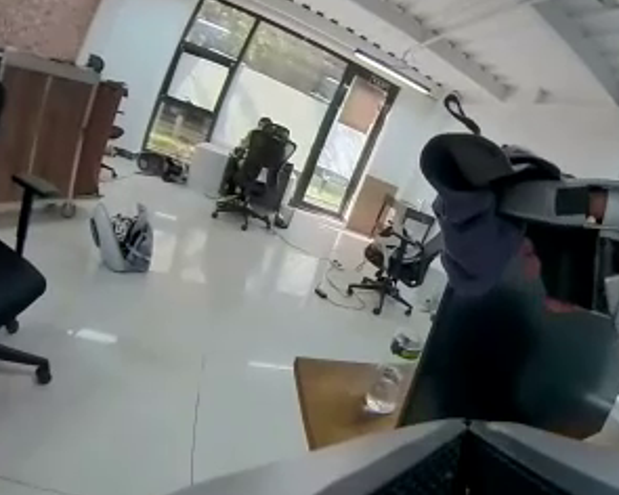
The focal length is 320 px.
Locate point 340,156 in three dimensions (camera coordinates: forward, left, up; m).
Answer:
(5.459, -0.475, 1.553)

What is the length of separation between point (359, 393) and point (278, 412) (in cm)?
97.8

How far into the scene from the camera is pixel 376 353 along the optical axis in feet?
6.921

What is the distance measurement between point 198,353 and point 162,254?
46.02 inches

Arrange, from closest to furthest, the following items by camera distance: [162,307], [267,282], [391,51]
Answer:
[162,307]
[267,282]
[391,51]

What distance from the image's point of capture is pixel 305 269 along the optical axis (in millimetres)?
3205

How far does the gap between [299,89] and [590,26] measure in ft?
14.012

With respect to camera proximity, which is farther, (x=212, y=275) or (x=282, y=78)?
(x=282, y=78)

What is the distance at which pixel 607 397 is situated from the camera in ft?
1.290

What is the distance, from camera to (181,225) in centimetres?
327.8

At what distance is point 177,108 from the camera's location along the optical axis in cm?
505.4

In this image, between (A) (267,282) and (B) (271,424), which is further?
(A) (267,282)

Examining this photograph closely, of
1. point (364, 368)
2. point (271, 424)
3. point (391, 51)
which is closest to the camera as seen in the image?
point (364, 368)

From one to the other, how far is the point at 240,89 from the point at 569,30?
15.011 feet

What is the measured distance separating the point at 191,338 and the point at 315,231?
291.5 cm

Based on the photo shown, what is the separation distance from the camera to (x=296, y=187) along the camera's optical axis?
5.582 meters

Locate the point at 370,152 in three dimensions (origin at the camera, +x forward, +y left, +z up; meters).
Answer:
(5.378, -0.962, 1.650)

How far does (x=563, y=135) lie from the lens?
246.3cm

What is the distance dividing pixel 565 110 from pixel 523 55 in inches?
30.06

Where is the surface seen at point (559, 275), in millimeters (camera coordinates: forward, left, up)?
(182, -180, -20)

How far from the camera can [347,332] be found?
2.290m

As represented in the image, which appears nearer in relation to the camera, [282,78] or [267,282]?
[267,282]

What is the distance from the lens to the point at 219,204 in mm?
4069
